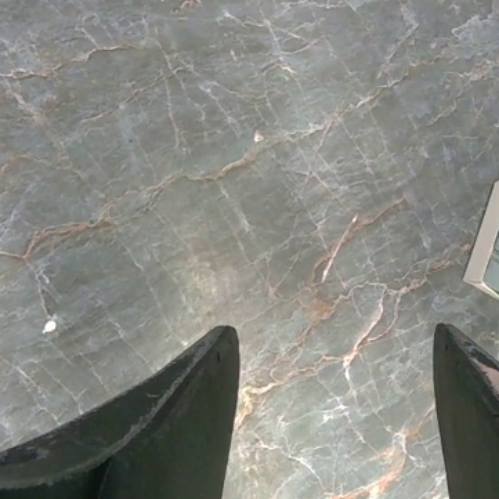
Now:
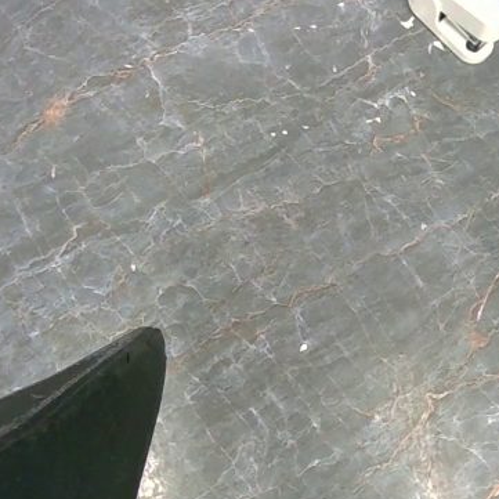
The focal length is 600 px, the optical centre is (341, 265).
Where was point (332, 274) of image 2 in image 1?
[104, 206]
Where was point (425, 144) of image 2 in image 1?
[270, 4]
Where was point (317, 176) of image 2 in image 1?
[84, 30]
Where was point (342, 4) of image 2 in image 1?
out of view
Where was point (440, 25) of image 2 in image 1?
out of view
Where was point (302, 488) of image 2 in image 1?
out of view
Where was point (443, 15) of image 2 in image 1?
out of view
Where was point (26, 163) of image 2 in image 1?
out of view
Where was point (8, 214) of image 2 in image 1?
out of view
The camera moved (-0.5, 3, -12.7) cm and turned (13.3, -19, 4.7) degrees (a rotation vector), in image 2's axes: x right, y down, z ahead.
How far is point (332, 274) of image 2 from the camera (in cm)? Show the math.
In image 1: (104, 206)
Lens distortion: small
Corrected for the turn = (104, 206) rotated by (-13.3, 19, -4.7) degrees = (316, 357)
Parallax in y = 357 - 274 = 83 px
Pixels from centre = 357 - 265 = 92 px
Depth = (focal length * move down - pixels from centre * move ahead) / parallax = (600 * 3 - 92 * (-12.7)) / 83 = (1800 - (-1168.4)) / 83 = 2968.4 / 83 = 35.8 cm
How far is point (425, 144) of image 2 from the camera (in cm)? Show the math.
In image 1: (270, 4)
Lens distortion: small
Corrected for the turn = (270, 4) rotated by (-13.3, 19, -4.7) degrees = (455, 154)
Parallax in x = 455 - 425 = 30 px
Pixels from centre = 455 - 341 = 114 px
Depth = (focal length * move right - pixels from centre * move ahead) / parallax = (600 * (-0.5) - 114 * (-12.7)) / 30 = (-300 - (-1447.8)) / 30 = 1147.8 / 30 = 38.3 cm
